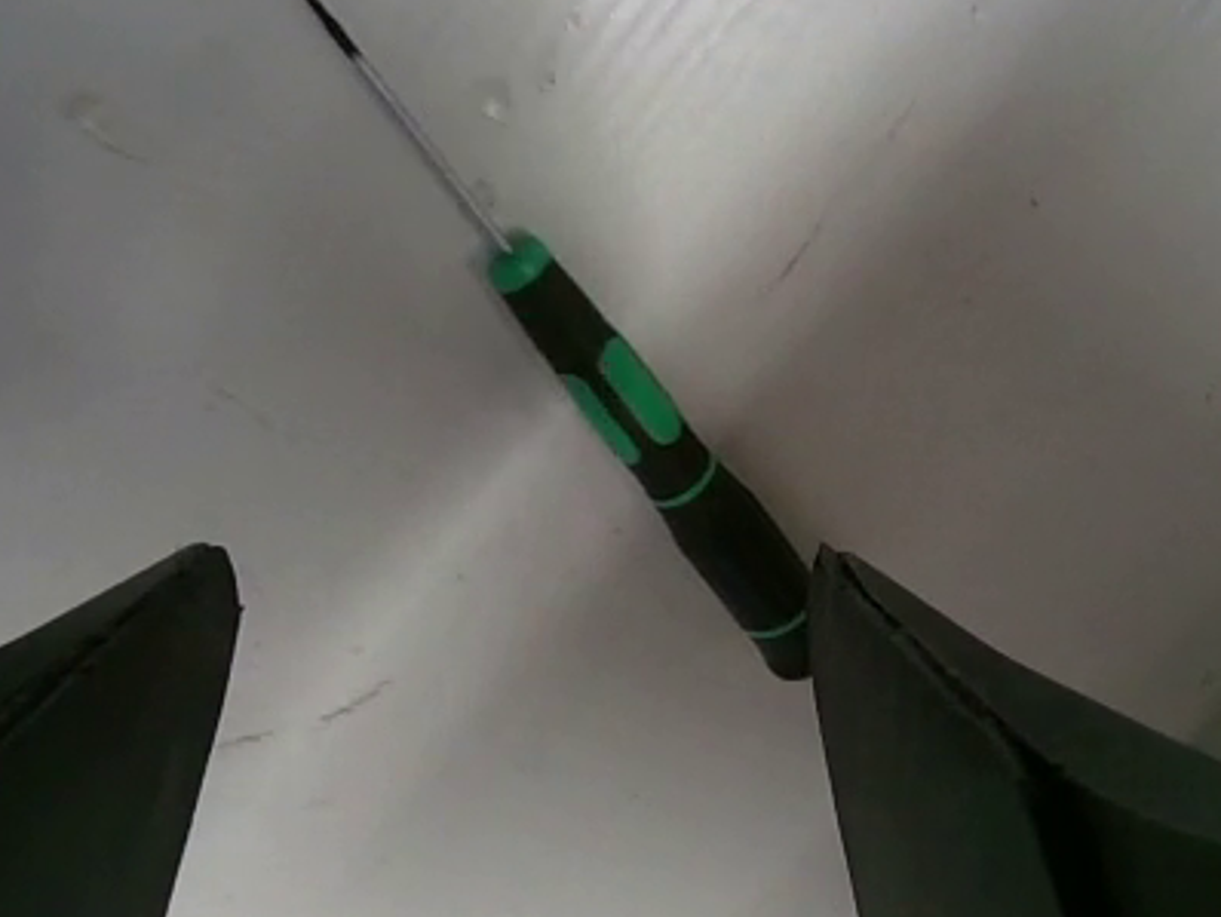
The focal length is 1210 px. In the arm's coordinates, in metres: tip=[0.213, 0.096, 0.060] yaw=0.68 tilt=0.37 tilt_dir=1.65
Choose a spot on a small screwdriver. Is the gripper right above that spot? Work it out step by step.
Small screwdriver: pixel (630, 412)
Spot straight below the gripper: (461, 362)
Offset right in the picture ≈ 0.026 m
Offset up in the picture ≈ -0.007 m
Picture right, in the arm's axes = (cos(yaw), sin(yaw)) = (cos(0.68), sin(0.68)) = (0.778, 0.629)
Picture up, in the arm's axes = (-sin(yaw), cos(yaw)) = (-0.629, 0.778)
Move = offset right × picture right + offset up × picture up = 0.026 × (0.778, 0.629) + (-0.007) × (-0.629, 0.778) = (0.025, 0.011) m
New position = tip + move = (0.213, 0.096) + (0.025, 0.011) = (0.238, 0.107) m
Distance to move = √(0.025² + 0.011²) = 0.027 m
Lined up (within 0.02 m)? 0.027 ≥ 0.02, so no
